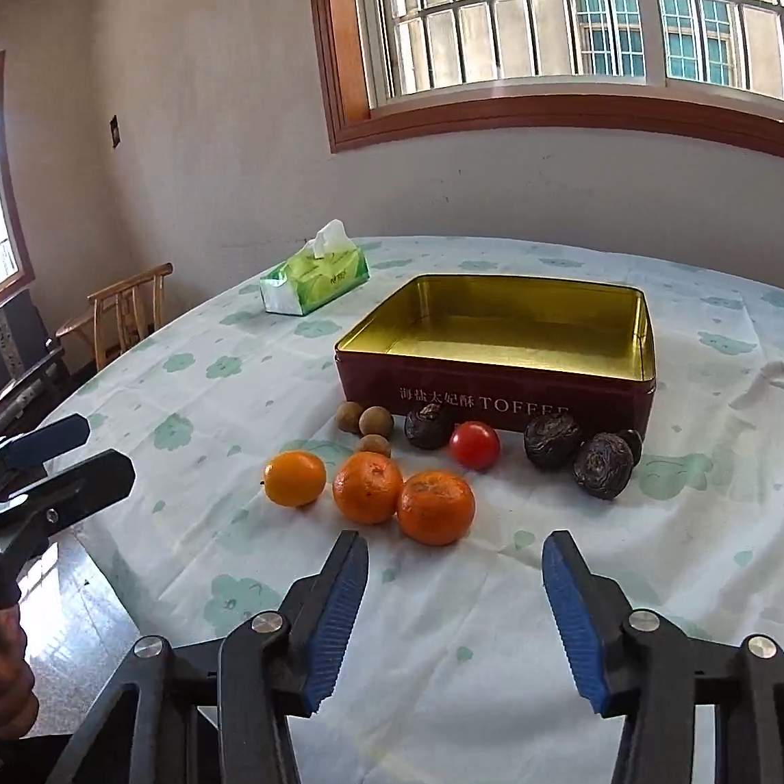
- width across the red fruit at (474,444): 0.03 m
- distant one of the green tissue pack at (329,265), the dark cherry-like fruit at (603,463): The green tissue pack
